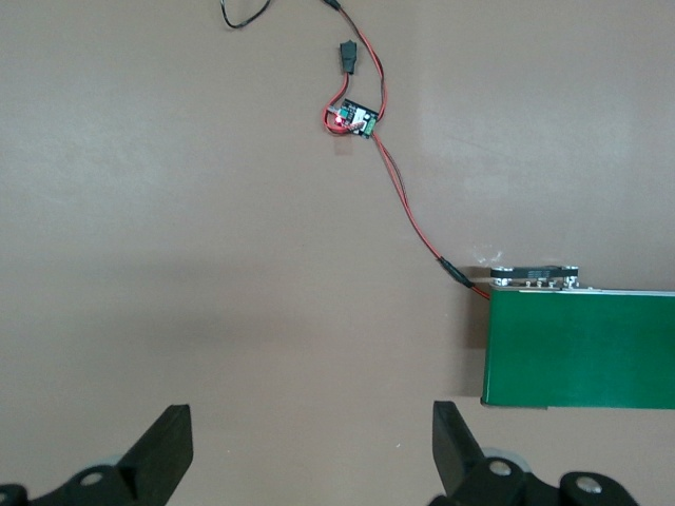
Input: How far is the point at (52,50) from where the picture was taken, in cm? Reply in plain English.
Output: The camera is separated from the point at (52,50) by 52.6 cm.
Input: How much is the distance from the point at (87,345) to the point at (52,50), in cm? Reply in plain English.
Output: The actual distance between the point at (87,345) and the point at (52,50) is close to 39.9 cm.
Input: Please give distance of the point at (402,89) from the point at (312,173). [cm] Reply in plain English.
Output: The segment joining the point at (402,89) and the point at (312,173) has a length of 16.0 cm.
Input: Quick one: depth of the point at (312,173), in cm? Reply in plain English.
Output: The distance between the lens and the point at (312,173) is 54.6 cm.
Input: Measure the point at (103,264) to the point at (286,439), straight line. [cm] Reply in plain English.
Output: distance from the point at (103,264) to the point at (286,439) is roughly 36.1 cm
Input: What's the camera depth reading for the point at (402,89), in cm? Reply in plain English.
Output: The camera depth at the point at (402,89) is 53.0 cm.
